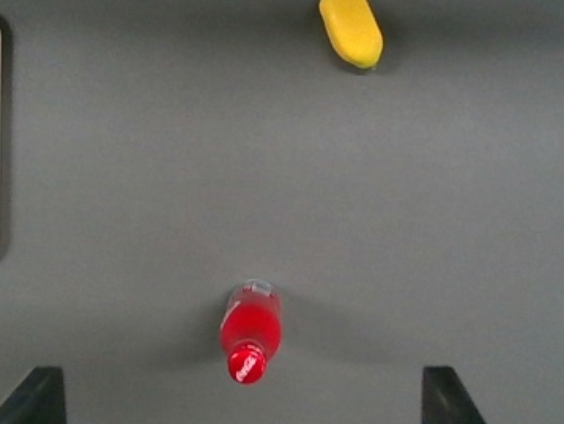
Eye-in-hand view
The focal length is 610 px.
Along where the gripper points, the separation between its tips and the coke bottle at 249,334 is 0.303 m.
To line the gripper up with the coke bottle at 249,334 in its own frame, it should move 0.012 m left and 0.115 m down.
